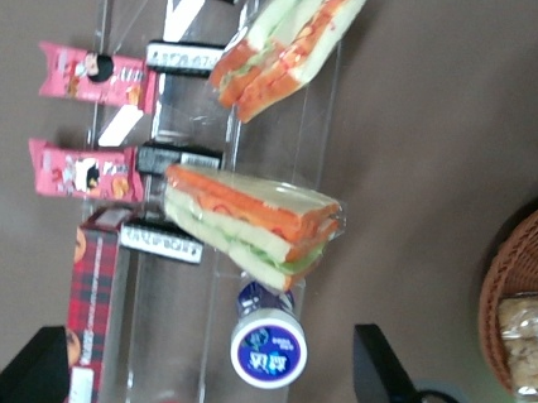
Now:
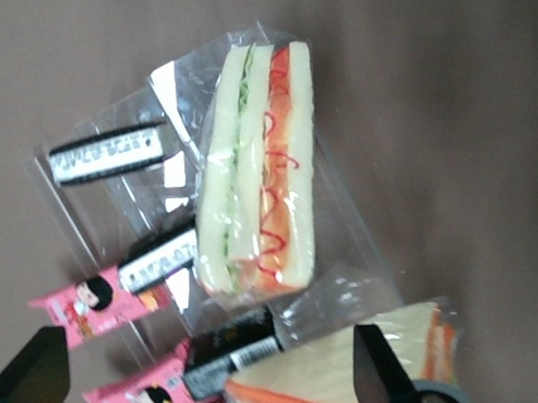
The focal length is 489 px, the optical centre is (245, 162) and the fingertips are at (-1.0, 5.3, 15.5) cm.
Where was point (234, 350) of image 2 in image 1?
[187, 152]
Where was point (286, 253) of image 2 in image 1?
[303, 59]
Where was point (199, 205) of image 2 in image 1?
[265, 5]
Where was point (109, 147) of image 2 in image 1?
out of view
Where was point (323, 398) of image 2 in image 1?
[244, 191]
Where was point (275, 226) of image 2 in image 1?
[305, 44]
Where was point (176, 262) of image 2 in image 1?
[192, 64]
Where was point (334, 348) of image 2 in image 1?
[259, 182]
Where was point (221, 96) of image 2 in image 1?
out of view
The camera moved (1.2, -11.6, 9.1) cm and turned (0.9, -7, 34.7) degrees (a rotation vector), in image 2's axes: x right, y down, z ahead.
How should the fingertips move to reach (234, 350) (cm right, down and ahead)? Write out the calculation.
Same point in image 1: (187, 152)
Lens distortion: small
With the camera's turn undone = (187, 152) rotated by (-0.9, 7, -34.7) degrees = (250, 176)
Parallax in y = 176 − 350 = -174 px
Pixels from centre = 176 − 162 = 14 px
Depth = (focal length × move down − pixels from centre × move ahead) / parallax = (489 × (-11.6) − 14 × 9.1) / (-174) = (-5672.4 − 127.4) / (-174) = -5799.8 / (-174) = 33.3 cm
Right of the camera = (x − centre x) × depth / focal length = (234 − 245) × 33.3 / 489 = -0.7 cm
Down from the camera = (y − centre y) × depth / focal length = (350 − 162) × 33.3 / 489 = 12.8 cm
From the fingertips = (right, down, depth) − fingertips = (-0.7, 12.8, 33.3) − (-1.0, 5.3, 15.5) = (0.3, 7.5, 17.8) cm
Is that point where the fingertips would close? no
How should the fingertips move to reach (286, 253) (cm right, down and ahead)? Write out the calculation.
Same point in image 1: (303, 59)
Lens distortion: small
With the camera's turn undone = (303, 59) rotated by (-0.9, 7, -34.7) degrees = (293, 33)
Parallax in y = 33 − 253 = -220 px
Pixels from centre = 33 − 162 = -129 px
Depth = (focal length × move down − pixels from centre × move ahead) / parallax = (489 × (-11.6) − (-129) × 9.1) / (-220) = (-5672.4 − (-1173.9)) / (-220) = -4498.5 / (-220) = 20.4 cm
Right of the camera = (x − centre x) × depth / focal length = (286 − 245) × 20.4 / 489 = 1.7 cm
Down from the camera = (y − centre y) × depth / focal length = (253 − 162) × 20.4 / 489 = 3.8 cm
From the fingertips = (right, down, depth) − fingertips = (1.7, 3.8, 20.4) − (-1.0, 5.3, 15.5) = (2.7, -1.5, 4.9) cm
Is that point where the fingertips would close? no
